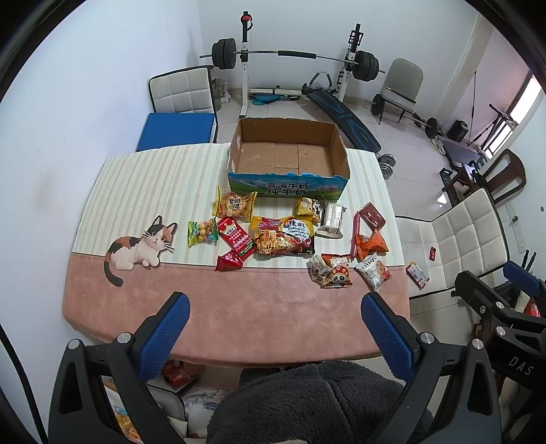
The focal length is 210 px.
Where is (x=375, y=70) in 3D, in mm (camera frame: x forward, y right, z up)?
(1382, 970, 1534)

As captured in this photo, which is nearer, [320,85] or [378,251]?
[378,251]

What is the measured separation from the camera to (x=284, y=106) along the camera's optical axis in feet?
6.808

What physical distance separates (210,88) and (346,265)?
1241 mm

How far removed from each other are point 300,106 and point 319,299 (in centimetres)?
224.7

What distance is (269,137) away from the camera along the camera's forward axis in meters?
0.717

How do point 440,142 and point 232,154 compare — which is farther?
point 440,142

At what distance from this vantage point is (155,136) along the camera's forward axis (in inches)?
39.45

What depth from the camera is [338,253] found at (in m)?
0.592

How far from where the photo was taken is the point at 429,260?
916mm

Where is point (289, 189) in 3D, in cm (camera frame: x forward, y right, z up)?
(60.5, 4.5, 12.5)

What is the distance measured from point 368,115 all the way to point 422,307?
223.7 cm

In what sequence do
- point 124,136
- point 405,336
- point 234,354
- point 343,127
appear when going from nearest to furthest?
point 405,336
point 234,354
point 124,136
point 343,127

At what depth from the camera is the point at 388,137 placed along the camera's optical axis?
6.614ft

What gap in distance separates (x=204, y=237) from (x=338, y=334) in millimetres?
457

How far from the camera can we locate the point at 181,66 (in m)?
1.240

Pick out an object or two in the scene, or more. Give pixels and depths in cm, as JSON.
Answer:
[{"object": "red packet", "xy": [235, 236], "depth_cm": 58.7}, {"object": "orange packet", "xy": [370, 243], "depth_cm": 56.7}, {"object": "big noodle bag", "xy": [285, 236], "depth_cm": 56.3}, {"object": "yellow biscuit bag", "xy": [235, 203], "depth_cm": 59.8}, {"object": "empty open cardboard box", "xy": [288, 155], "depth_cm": 71.8}, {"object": "table", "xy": [239, 318], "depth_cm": 50.1}]

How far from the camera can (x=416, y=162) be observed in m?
1.896
